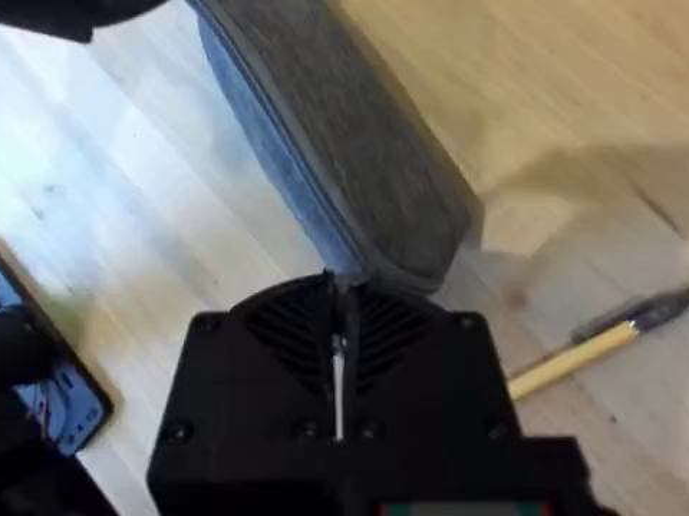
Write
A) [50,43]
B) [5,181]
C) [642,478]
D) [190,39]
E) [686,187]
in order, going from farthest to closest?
[5,181]
[50,43]
[190,39]
[642,478]
[686,187]

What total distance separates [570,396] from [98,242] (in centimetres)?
35.6

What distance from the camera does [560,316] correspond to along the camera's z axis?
30.3 cm

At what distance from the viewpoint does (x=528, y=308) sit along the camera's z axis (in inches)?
12.14

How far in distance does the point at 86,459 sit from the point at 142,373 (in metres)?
0.107

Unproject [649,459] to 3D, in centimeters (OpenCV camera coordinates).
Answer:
(16.9, 11.2, 29.6)

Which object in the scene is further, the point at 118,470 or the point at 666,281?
the point at 118,470

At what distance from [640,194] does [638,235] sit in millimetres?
22

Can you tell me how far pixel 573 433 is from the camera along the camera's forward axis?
0.308 meters

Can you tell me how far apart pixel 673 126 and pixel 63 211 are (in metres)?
0.427

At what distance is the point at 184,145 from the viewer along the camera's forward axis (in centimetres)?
37.7

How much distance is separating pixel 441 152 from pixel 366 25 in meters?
0.092

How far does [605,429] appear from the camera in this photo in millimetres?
302

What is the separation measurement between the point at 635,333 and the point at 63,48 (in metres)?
0.445

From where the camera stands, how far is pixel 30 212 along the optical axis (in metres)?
0.435

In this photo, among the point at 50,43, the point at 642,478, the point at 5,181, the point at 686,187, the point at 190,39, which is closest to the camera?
the point at 686,187

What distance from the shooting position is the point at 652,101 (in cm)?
27.5

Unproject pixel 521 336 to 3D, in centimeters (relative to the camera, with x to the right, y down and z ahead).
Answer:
(10.4, 4.6, 31.2)

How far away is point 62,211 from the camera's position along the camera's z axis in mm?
423

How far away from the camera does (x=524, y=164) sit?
0.984ft

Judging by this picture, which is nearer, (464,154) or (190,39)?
(464,154)

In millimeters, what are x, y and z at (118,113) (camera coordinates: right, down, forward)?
(-172, -110, 394)

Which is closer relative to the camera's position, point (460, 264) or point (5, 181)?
point (460, 264)
